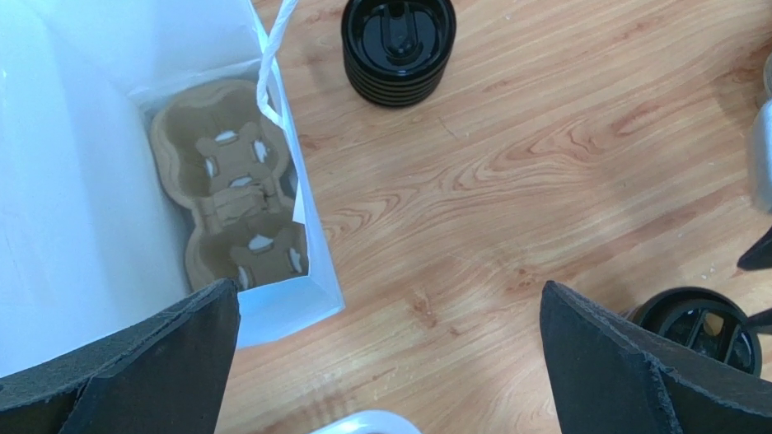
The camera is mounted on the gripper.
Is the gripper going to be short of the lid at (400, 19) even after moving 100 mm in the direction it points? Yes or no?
yes

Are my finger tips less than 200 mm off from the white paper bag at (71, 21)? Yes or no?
no

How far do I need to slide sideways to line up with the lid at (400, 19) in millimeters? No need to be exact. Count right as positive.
5

